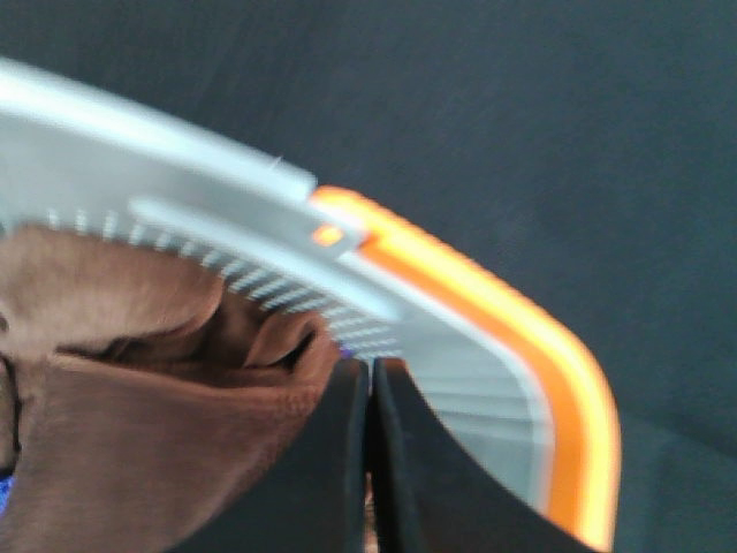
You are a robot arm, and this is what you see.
Input: How far away does the towel located at column 137, row 462 sit from the point where this was shot?
Output: 23.2 centimetres
Input: How far away does the spot at column 570, row 248 sit from the point where this was shot?
Output: 47.6 centimetres
Input: How far away does the spot at column 564, row 527 sit from the point where this was shot?
Output: 21.2 centimetres
Input: How far away does the spot at column 150, row 375 sit from the point where this was shot?
Output: 25.1 centimetres
Input: How far away does the spot at column 111, row 417 sit from the point where this was shot?
Output: 22.9 centimetres
Input: How far away does the spot at column 458, row 90 sit from the point where this was shot?
Output: 44.2 centimetres
